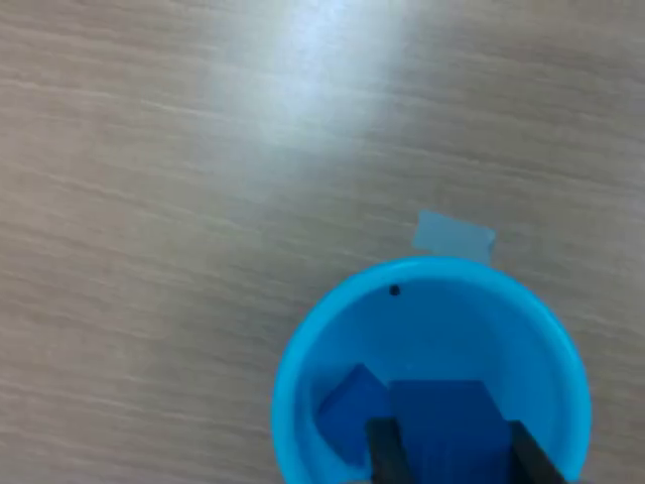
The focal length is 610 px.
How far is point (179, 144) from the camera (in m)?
0.272
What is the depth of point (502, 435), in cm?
13.7
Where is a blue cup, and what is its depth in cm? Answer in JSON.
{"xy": [415, 318], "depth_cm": 26.5}
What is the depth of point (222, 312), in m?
0.273
